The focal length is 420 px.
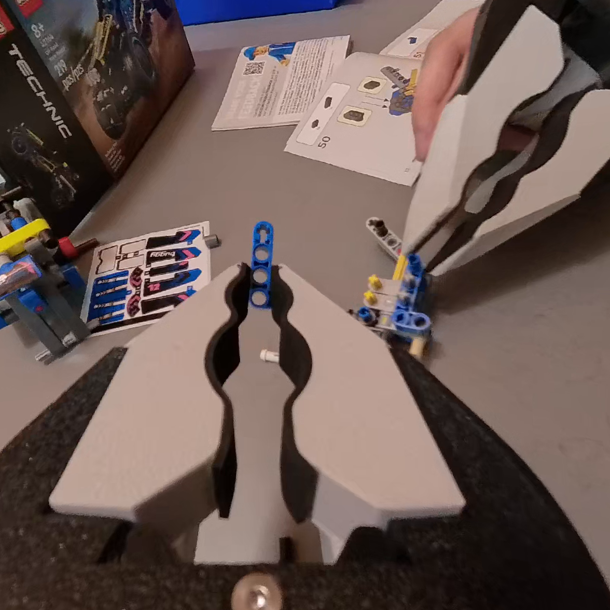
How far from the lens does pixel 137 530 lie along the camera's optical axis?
59 millimetres

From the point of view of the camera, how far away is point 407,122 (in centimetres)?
29.3

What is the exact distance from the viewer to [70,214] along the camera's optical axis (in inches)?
11.25

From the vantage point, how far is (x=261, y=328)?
0.223m

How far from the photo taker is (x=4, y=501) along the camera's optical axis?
5.9cm

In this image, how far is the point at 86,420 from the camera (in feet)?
0.240

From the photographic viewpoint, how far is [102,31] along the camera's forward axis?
29.3cm

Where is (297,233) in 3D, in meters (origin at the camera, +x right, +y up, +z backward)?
(-0.008, 0.045, -0.264)

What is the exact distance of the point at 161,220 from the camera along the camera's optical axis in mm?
290

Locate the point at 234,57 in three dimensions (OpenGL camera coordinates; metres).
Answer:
(-0.079, 0.258, -0.432)

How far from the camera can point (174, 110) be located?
386mm
